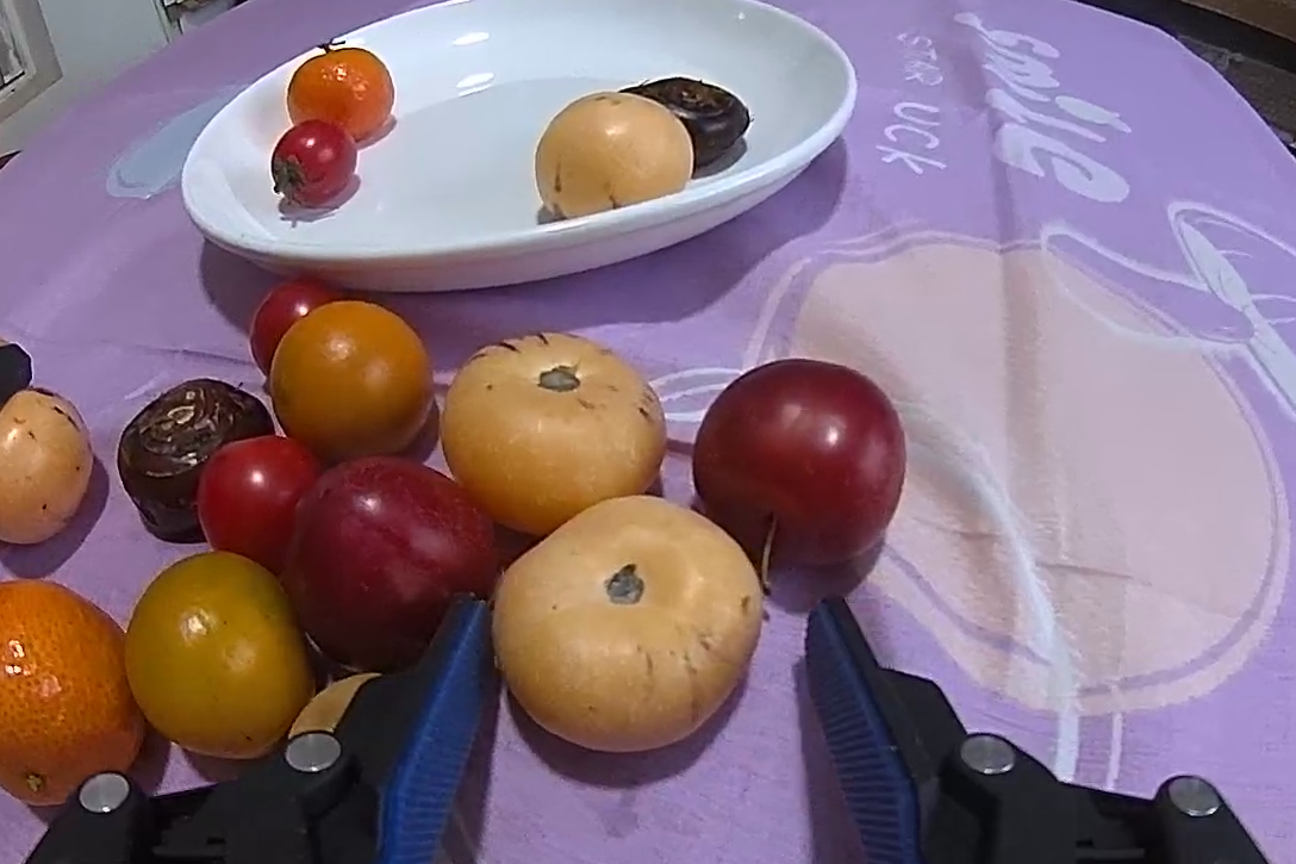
Assuming the lens faces north, is the dark plum at pixel column 394, row 558 east or west of the red plum at pixel column 798, row 461? West.
If x-coordinates increased from the right edge toward the left edge, would the red plum at pixel column 798, row 461 have a higher x-coordinate than the mandarin at pixel column 340, row 92? No.
Subtracting the camera distance of the pale orange-yellow fruit at pixel column 625, row 623 from that of the mandarin at pixel column 340, row 92, is the result negative or positive? Positive.
If sunlight bounced off a mirror at the dark plum at pixel column 394, row 558 and landed on the pale orange-yellow fruit at pixel column 625, row 623, which way in the frame would the reflected light travel, left or right? Right.
To move the mandarin at pixel column 340, row 92 farther from the middle of the picture, which way would it have to go, right or left? Left.
